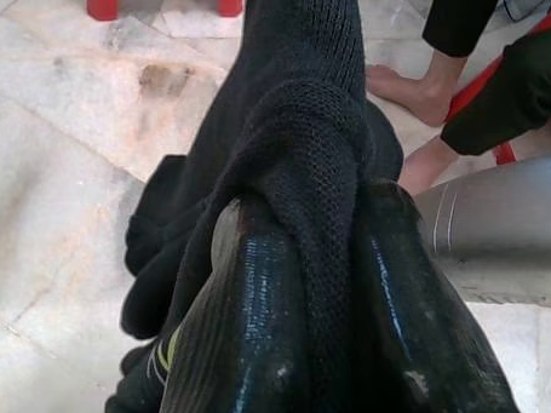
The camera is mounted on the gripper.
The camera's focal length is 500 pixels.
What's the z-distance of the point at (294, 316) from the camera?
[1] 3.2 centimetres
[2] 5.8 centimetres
2
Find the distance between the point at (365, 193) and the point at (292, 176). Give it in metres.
0.012 metres
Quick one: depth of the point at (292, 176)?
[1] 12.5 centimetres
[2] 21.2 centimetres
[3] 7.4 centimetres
3
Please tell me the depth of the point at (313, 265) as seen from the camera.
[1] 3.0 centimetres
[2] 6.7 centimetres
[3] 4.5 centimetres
2
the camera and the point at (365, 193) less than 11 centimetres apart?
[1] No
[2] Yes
2
